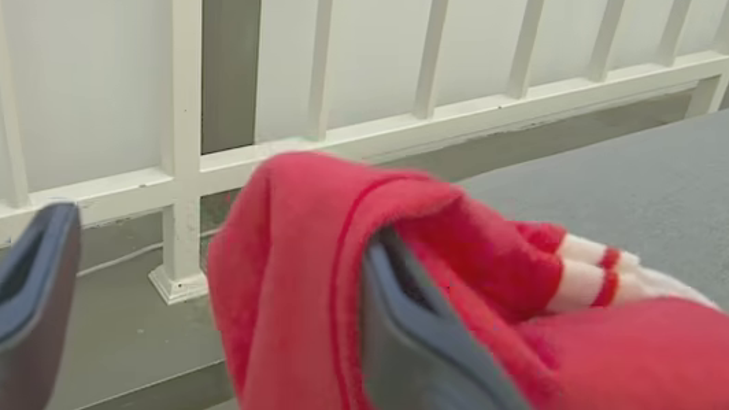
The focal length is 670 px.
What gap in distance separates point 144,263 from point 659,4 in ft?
3.577

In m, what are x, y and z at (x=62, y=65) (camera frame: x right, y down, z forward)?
(-0.429, -0.205, 0.890)

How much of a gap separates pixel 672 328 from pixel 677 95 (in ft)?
5.439

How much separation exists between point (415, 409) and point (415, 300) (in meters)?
0.015

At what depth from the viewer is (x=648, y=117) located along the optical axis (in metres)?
1.615

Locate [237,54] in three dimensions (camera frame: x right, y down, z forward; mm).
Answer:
(-190, -232, 1002)

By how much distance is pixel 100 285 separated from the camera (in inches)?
34.53

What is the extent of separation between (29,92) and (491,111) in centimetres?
70.3

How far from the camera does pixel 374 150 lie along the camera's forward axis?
0.980 m

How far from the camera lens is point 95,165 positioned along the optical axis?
0.985 m

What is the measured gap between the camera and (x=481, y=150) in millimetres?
1349

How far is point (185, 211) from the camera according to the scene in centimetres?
83.6

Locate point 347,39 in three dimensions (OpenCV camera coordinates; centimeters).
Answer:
(-3.0, -28.3, 115.6)

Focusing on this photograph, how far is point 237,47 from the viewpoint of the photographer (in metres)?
0.997

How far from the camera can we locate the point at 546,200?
67.6 centimetres

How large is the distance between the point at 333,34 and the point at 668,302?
2.454 ft

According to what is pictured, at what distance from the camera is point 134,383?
2.442 feet

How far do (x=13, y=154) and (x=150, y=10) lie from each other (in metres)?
0.382
